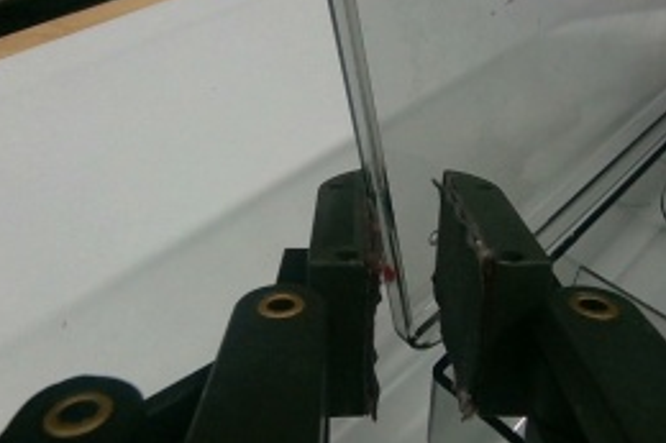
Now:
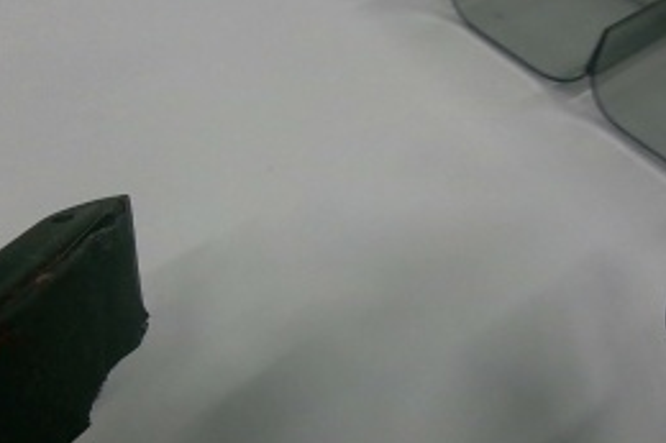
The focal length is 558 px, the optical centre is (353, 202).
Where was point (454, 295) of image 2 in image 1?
out of view
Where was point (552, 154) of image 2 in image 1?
out of view
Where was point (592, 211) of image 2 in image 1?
out of view
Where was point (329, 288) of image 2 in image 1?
out of view
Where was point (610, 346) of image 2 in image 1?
out of view
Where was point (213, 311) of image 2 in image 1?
out of view
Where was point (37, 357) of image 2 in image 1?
on the gripper
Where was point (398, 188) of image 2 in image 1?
out of view
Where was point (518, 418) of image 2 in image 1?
out of view
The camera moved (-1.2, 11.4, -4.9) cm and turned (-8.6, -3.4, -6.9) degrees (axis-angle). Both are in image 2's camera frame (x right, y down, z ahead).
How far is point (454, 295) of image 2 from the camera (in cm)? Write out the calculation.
In image 1: out of view, so can't triangulate
Depth by eye ≈ 12.9 cm
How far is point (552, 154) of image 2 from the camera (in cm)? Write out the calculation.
In image 1: out of view, so can't triangulate
Depth by eye ≈ 15.6 cm
